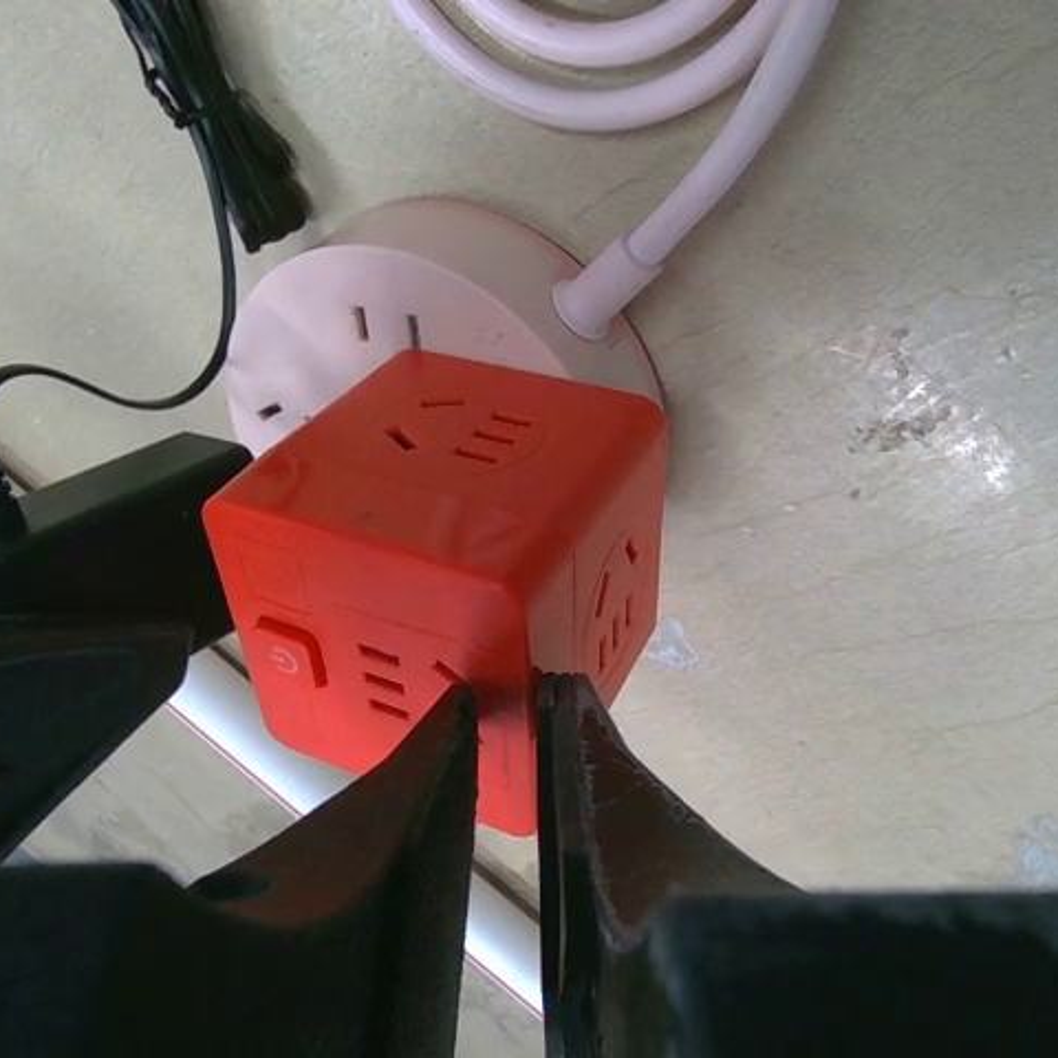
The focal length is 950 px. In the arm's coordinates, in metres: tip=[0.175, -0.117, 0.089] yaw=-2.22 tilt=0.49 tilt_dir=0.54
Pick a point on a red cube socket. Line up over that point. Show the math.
Red cube socket: at (439, 530)
Spot straight below the gripper: (580, 612)
Gap right in the picture: about -0.015 m
Gap up in the picture: about 0.025 m
Picture right, in the arm's axes = (cos(yaw), sin(yaw)) = (cos(-2.22), sin(-2.22)) = (-0.605, -0.797)
Picture up, in the arm's axes = (-sin(yaw), cos(yaw)) = (0.797, -0.605)
Move = gap right * picture right + gap up * picture up = -0.015 * (-0.605, -0.797) + 0.025 * (0.797, -0.605) = (0.029, -0.003) m
Goal = tip + move = (0.175, -0.117) + (0.029, -0.003) = (0.204, -0.120) m
Distance to move = sqrt(0.029^2 + (-0.003)^2) = 0.029 m
Lined up before the move (within 0.02 m)? 0.029 >= 0.02, so no
